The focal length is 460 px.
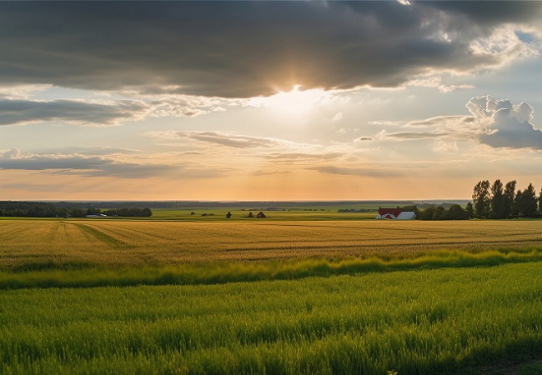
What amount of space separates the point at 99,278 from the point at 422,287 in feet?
46.2

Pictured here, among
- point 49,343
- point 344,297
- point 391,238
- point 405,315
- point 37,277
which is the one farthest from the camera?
point 391,238

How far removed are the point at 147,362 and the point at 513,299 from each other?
1094 cm

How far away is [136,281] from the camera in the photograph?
824 inches

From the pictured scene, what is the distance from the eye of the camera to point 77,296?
51.4ft

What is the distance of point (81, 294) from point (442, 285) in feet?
42.5

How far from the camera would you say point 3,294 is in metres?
16.6

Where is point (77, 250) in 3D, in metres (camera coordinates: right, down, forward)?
(-14.11, 4.58, 33.22)

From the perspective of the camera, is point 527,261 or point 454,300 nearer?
point 454,300

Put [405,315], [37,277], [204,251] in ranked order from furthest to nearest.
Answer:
[204,251]
[37,277]
[405,315]

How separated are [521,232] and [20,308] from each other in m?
57.5

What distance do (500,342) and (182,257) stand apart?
21934 millimetres

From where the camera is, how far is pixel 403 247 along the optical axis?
126 ft

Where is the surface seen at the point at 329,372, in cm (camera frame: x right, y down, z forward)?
(100, 316, 776)

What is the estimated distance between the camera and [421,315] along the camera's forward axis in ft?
36.7

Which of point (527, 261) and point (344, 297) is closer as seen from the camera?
point (344, 297)

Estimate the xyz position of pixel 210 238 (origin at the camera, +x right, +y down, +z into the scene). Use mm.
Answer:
(-6028, 5113, 45500)

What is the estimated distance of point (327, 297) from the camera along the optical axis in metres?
13.9

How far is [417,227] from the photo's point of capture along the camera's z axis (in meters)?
70.5

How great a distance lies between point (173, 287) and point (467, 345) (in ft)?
36.6

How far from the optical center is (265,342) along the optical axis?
359 inches

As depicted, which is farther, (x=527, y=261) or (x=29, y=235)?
(x=29, y=235)

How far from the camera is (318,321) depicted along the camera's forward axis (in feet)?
34.7
